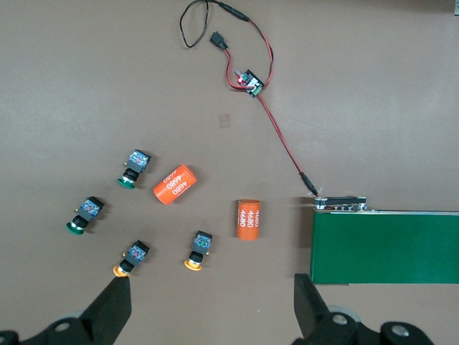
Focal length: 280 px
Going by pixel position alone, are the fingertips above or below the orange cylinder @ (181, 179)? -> Below.
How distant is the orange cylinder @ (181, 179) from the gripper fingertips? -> 41.1 centimeters.
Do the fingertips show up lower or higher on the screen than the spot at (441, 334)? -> Higher.
